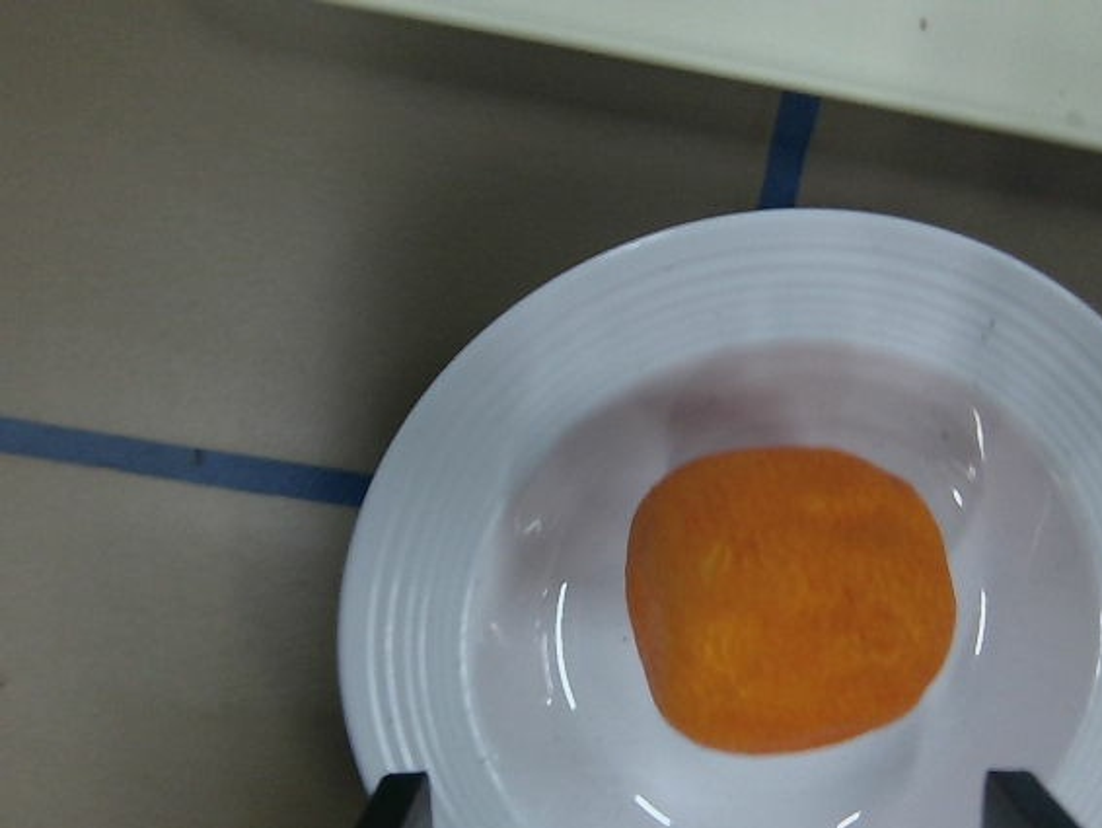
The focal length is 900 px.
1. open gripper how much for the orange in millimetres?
70
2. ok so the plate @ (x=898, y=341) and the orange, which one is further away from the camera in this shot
plate
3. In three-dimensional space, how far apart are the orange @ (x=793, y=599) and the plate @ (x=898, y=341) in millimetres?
71
